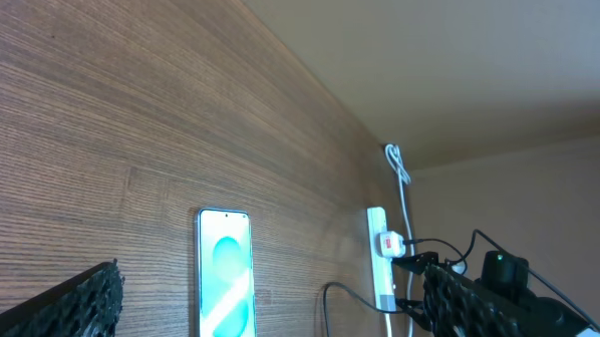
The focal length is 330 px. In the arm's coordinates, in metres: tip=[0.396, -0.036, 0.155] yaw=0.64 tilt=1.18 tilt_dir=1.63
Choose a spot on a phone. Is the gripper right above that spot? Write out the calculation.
Phone: at (226, 317)
Going straight down, the gripper lands at: (41, 294)
Offset right in the picture ≈ 0.150 m
Offset up in the picture ≈ -0.012 m
Picture right, in the arm's axes = (cos(yaw), sin(yaw)) = (cos(0.64), sin(0.64)) = (0.802, 0.597)
Picture up, in the arm's axes = (-sin(yaw), cos(yaw)) = (-0.597, 0.802)
Move = offset right × picture right + offset up × picture up = 0.150 × (0.802, 0.597) + (-0.012) × (-0.597, 0.802) = (0.127, 0.080) m
New position = tip + move = (0.396, -0.036) + (0.127, 0.080) = (0.523, 0.044) m
Distance to move = √(0.127² + 0.080²) = 0.150 m
Lined up (within 0.02 m)? 0.150 ≥ 0.02, so no
